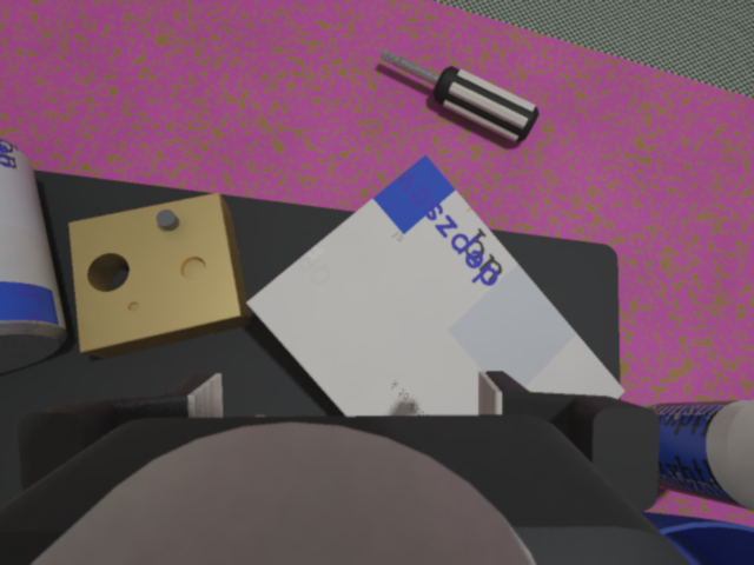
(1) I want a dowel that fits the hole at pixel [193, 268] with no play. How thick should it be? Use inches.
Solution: 0.5
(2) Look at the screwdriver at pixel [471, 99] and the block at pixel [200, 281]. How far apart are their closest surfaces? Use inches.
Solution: 5.5
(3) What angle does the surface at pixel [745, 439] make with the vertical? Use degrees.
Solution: 21
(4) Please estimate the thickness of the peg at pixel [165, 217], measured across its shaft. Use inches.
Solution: 0.4
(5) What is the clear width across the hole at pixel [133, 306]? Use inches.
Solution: 0.2
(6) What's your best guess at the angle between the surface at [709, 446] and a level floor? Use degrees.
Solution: 89
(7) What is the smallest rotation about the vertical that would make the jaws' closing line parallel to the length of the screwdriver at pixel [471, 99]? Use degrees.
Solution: 29
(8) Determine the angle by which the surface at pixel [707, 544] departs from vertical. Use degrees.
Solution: 8
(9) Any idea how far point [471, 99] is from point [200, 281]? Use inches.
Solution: 7.6
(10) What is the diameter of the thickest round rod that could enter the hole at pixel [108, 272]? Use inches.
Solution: 0.8
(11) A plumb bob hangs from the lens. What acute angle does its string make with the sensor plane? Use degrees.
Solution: 74
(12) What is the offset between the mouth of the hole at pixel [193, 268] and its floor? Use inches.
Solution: 0.2
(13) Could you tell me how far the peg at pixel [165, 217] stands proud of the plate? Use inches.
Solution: 0.3
